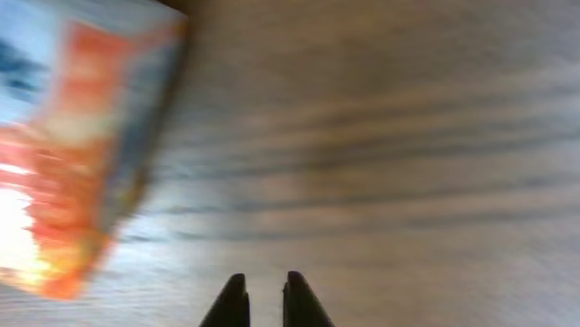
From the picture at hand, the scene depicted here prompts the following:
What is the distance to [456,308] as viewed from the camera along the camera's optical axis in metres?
0.113

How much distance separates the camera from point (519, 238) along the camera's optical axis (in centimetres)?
9.7

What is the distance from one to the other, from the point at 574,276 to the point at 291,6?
92mm

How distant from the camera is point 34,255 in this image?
3.88 inches

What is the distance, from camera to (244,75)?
0.086 m

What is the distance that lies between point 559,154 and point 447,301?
0.162ft

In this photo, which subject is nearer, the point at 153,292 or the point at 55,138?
the point at 55,138

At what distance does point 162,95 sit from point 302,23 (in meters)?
0.037

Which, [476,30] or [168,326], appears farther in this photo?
[168,326]

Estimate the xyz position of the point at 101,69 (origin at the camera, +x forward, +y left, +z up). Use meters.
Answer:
(0.080, 0.039, 0.019)

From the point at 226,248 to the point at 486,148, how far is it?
0.071 meters

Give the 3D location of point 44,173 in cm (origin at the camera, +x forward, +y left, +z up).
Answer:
(8.7, 5.5, -0.2)

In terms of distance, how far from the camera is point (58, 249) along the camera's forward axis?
0.322ft

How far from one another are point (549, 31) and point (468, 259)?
56 millimetres

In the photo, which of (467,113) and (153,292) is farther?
(153,292)

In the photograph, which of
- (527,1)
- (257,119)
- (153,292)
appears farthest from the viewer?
(153,292)

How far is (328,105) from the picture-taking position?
8.7 centimetres

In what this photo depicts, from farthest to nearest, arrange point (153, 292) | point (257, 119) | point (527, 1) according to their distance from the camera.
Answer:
1. point (153, 292)
2. point (257, 119)
3. point (527, 1)

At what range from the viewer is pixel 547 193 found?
0.090m

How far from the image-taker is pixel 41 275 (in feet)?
0.334

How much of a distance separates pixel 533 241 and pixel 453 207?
0.068 feet

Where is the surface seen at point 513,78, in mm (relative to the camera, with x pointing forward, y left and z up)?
(78, -42, 16)

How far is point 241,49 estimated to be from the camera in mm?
83
